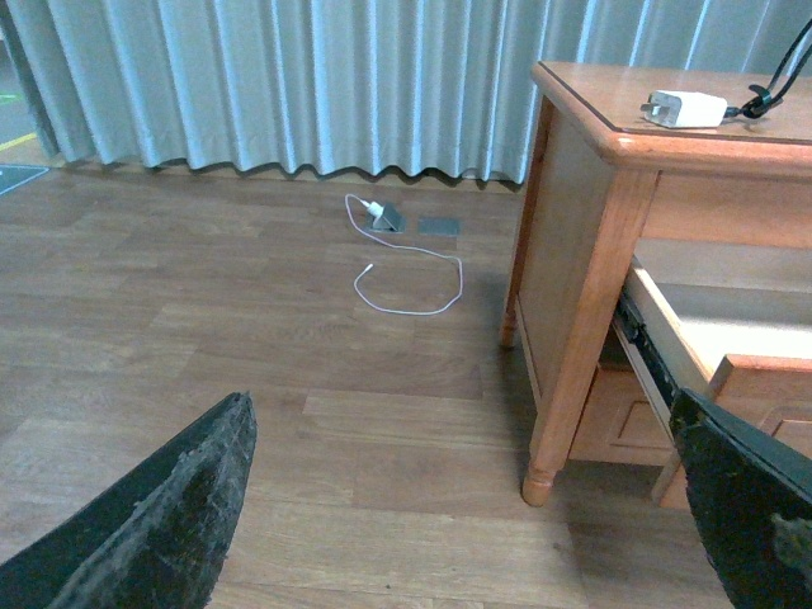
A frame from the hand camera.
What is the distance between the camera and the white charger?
15.5 in
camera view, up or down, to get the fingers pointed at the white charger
up
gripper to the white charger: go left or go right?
right
